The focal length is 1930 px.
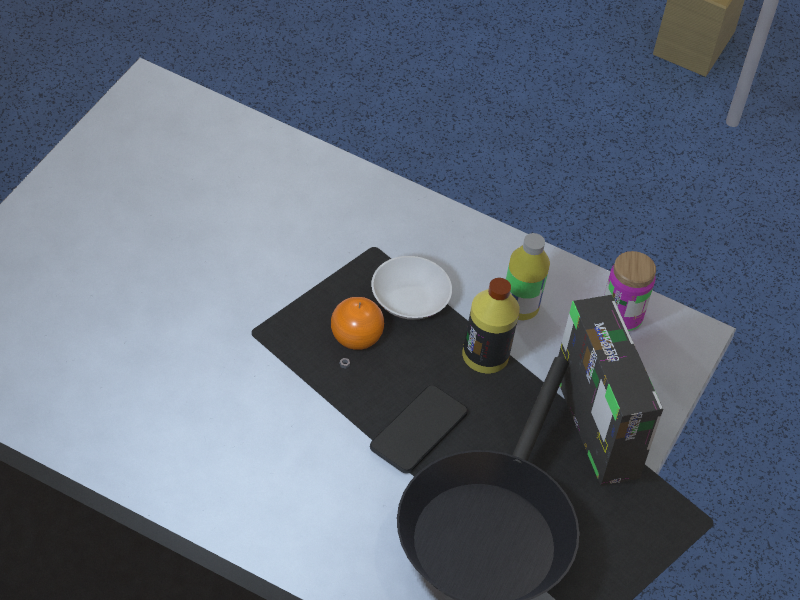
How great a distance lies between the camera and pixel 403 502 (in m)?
2.52

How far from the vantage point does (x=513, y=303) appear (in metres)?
2.66

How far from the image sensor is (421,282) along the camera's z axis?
2.82m

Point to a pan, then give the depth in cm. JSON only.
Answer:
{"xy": [491, 518], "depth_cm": 256.8}

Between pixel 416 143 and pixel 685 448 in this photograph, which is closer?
pixel 685 448

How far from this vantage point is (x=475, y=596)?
8.163 ft

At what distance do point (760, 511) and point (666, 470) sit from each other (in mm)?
181

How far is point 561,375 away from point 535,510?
7.72 inches

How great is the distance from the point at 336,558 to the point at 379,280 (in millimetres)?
465

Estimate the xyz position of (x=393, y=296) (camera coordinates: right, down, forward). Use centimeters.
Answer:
(-0.9, -0.5, 279.8)

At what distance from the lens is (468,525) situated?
2.56 meters

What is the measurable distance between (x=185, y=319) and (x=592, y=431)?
59.8 cm

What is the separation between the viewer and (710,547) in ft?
11.10

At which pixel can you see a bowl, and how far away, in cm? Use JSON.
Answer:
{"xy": [411, 287], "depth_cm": 281.2}

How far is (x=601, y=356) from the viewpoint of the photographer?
2.56m

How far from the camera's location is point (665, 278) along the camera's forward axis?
3.78 metres

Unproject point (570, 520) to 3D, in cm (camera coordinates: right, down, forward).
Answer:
(22.4, 29.0, 253.7)

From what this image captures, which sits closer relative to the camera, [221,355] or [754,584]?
[221,355]
